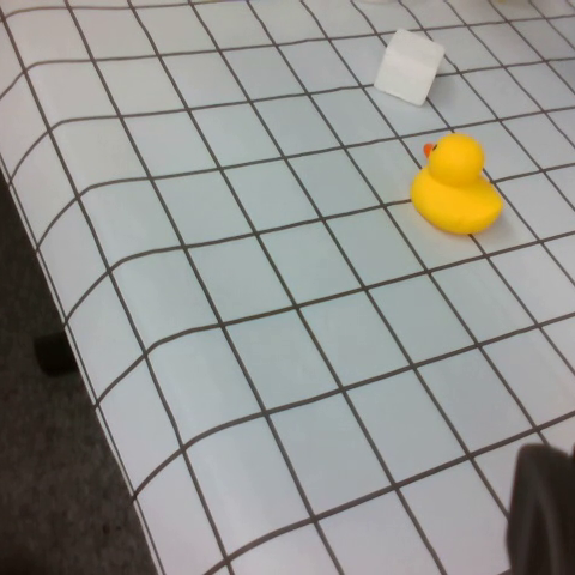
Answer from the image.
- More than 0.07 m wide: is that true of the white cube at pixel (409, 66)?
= nope
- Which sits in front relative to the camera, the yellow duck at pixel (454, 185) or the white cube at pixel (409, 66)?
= yellow duck
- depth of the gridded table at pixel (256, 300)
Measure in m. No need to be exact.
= 0.35
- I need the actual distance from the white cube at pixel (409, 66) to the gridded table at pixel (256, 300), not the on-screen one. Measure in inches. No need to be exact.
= 8
